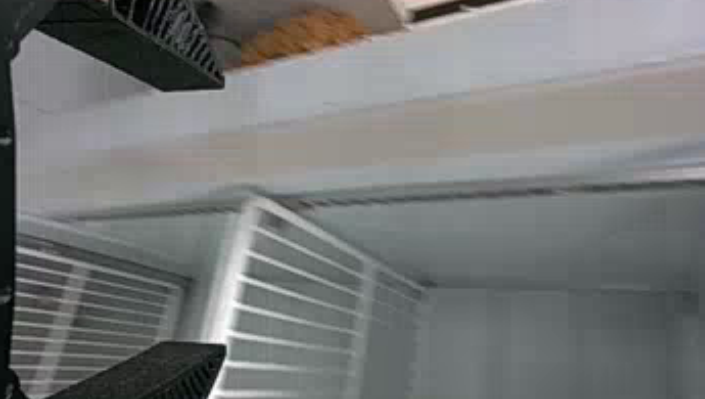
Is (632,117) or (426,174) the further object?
(426,174)

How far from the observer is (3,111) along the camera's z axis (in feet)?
0.267

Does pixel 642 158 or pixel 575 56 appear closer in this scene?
pixel 575 56

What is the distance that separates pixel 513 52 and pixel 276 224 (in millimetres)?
198

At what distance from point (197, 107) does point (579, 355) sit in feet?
1.456

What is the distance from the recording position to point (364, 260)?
0.411 metres

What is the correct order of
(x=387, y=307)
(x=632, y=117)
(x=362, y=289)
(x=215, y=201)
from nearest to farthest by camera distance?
(x=632, y=117), (x=215, y=201), (x=362, y=289), (x=387, y=307)

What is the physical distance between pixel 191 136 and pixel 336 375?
0.229 meters

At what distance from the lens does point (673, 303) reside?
422 millimetres

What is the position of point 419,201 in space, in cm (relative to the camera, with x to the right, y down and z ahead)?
(4.2, 0.1, 27.2)

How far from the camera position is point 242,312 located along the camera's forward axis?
0.282m

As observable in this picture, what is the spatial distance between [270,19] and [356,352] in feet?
3.502

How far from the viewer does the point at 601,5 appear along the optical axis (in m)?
0.153

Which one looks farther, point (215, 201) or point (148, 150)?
point (215, 201)

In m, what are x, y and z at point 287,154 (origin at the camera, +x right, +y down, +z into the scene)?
(-0.035, -0.025, 0.248)

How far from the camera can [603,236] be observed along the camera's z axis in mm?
292

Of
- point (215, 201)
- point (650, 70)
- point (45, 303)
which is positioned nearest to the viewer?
point (650, 70)

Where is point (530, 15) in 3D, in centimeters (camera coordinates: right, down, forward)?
(6.8, -7.1, 16.7)

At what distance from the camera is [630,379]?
425mm

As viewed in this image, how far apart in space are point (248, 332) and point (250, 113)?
5.53 inches

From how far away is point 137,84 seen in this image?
111.8cm

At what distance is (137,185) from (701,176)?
0.345 meters

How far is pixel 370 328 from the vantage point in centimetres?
44.7
